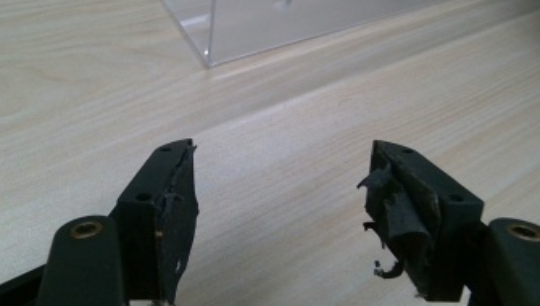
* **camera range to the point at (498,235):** 7 cm.
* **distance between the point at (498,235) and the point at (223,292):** 9 cm.
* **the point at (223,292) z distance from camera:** 12 cm.
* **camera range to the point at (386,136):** 17 cm.
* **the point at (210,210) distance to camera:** 14 cm.
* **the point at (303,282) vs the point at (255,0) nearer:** The point at (303,282).
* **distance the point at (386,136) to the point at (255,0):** 9 cm.
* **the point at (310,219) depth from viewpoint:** 14 cm.
